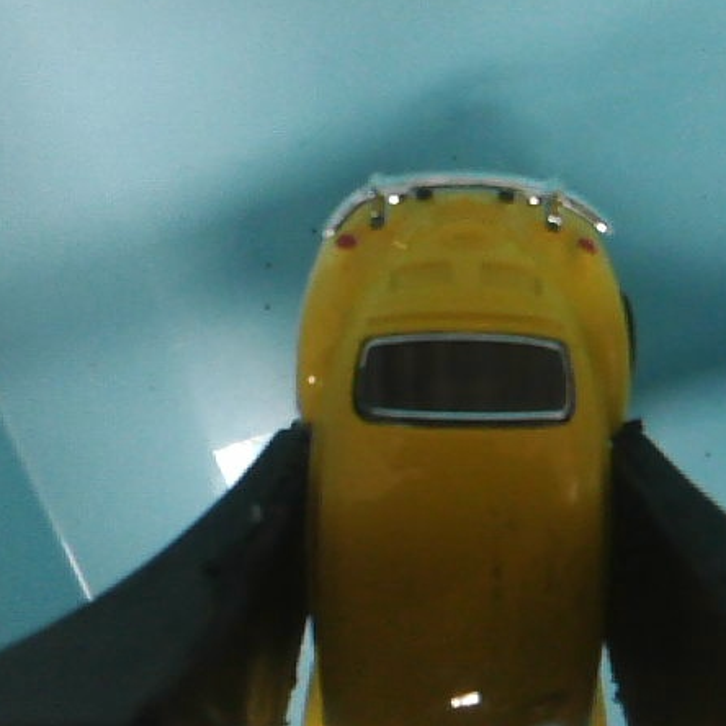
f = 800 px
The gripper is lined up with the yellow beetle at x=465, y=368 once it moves 0.001 m right and 0.029 m up.
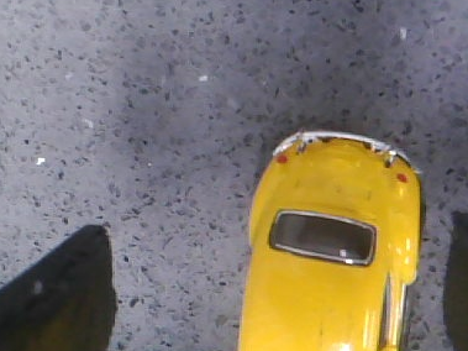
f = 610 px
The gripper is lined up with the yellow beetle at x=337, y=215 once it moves 0.015 m right and 0.004 m up.
